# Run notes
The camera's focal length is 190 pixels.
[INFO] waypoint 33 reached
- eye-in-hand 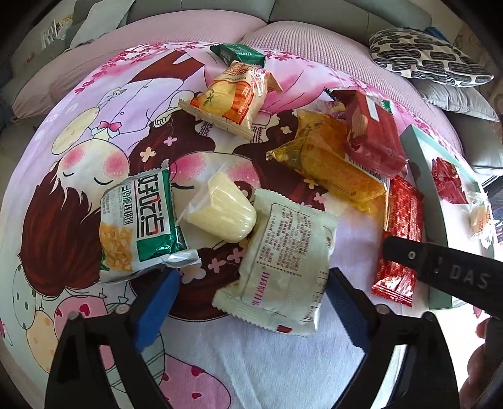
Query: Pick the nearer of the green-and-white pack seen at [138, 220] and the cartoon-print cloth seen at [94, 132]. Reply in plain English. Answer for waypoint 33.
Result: It's the green-and-white pack.
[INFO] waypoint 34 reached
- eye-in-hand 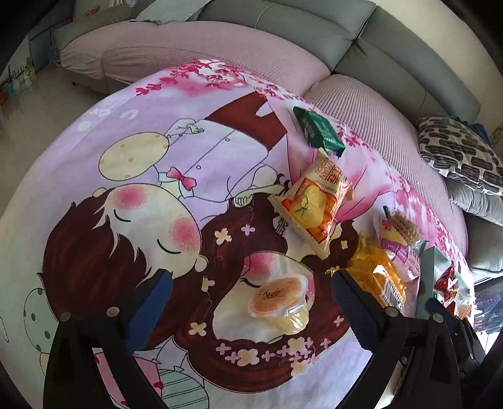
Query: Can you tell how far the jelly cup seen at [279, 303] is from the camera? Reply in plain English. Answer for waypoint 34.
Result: I'd estimate 11.6 centimeters.
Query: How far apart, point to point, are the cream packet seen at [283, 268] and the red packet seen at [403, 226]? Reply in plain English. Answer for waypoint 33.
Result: roughly 12.5 centimeters
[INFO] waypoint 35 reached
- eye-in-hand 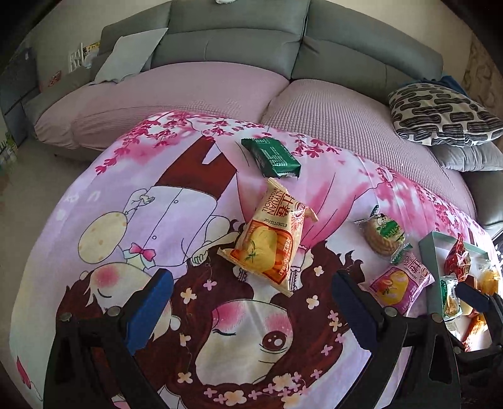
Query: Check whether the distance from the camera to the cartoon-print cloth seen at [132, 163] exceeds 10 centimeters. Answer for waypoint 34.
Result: Yes.
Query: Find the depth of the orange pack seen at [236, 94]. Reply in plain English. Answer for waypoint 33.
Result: Maybe 13.0 centimeters.
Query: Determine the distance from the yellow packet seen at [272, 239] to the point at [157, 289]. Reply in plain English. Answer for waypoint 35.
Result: Just about 9.7 centimeters.
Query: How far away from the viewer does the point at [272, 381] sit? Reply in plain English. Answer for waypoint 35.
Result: About 11.7 centimeters.
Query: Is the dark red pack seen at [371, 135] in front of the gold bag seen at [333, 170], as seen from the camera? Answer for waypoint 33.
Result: Yes.
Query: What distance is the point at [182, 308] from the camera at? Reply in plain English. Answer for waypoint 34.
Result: Roughly 12.5 centimeters from the viewpoint.
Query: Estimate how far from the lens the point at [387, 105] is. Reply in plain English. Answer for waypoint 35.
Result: Maybe 58.1 centimeters.
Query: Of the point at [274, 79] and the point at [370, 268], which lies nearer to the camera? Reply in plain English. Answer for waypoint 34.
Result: The point at [370, 268], it seems.
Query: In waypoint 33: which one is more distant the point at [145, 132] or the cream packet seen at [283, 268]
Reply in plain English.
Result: the point at [145, 132]
